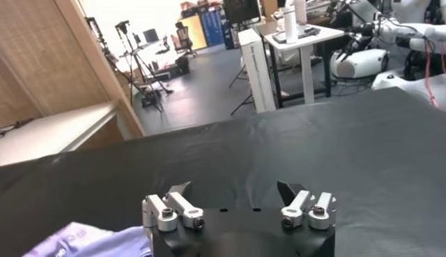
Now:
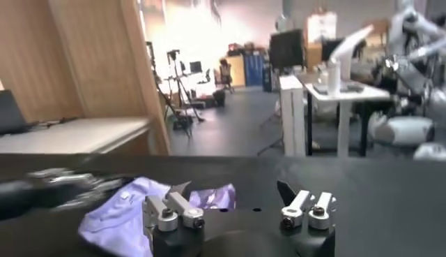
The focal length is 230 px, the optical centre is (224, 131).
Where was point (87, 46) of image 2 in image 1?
[17, 35]
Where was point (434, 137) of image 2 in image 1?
[388, 65]
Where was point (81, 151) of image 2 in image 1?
[47, 153]
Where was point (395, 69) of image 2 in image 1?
[349, 4]
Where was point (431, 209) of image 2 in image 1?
[381, 136]
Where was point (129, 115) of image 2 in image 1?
[91, 103]
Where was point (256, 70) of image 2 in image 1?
[215, 27]
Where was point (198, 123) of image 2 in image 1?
[166, 95]
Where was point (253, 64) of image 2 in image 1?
[210, 22]
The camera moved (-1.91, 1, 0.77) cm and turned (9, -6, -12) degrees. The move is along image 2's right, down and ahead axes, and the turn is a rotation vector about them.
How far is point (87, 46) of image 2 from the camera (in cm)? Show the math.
Match in image 1: (17, 35)
Lens distortion: small
Corrected for the turn = (17, 35) rotated by (-9, 6, 12) degrees = (84, 48)
Disparity in x = 84 − 87 = -3 px, too small to triangulate
Estimated depth ≈ 158.2 cm
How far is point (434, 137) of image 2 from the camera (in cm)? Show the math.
Match in image 1: (388, 65)
Lens distortion: small
Corrected for the turn = (388, 65) rotated by (-9, 6, 12) degrees = (430, 138)
Disparity in x = 430 − 434 = -4 px, too small to triangulate
Estimated depth ≈ 232.7 cm
